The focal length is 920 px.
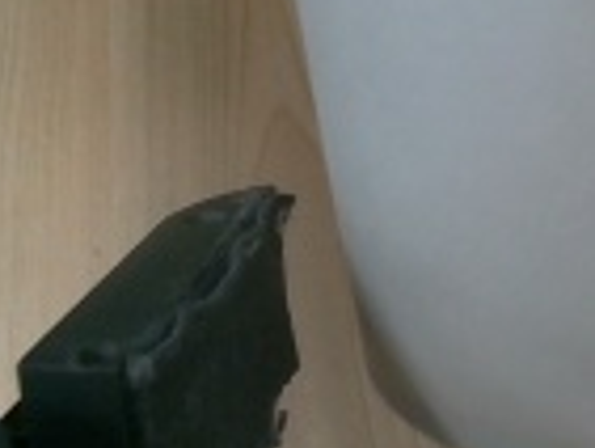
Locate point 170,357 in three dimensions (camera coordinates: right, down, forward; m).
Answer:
(-0.009, 0.010, 0.076)

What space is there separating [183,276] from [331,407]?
0.123 meters

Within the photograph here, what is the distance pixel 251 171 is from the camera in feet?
0.795

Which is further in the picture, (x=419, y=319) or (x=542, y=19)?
(x=419, y=319)

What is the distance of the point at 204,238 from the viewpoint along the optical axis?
0.092m

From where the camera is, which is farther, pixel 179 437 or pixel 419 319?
pixel 419 319

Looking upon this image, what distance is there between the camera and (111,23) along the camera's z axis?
0.288m

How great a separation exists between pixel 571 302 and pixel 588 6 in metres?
0.033

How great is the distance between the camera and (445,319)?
104 mm

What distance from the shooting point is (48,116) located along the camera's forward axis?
27.6 cm

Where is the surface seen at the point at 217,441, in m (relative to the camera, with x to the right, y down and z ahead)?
(-0.006, 0.019, 0.085)

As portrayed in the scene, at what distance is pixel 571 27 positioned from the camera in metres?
0.078

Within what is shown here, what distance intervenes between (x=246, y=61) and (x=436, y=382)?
0.168 metres

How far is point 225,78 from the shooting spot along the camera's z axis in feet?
0.857

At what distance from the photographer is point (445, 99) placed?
0.088m

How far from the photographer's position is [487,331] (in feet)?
0.331

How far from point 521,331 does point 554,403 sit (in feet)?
0.035

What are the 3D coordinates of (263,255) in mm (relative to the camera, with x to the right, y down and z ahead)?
(-3, 3, 93)

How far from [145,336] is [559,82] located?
41mm

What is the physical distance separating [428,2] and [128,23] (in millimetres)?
214
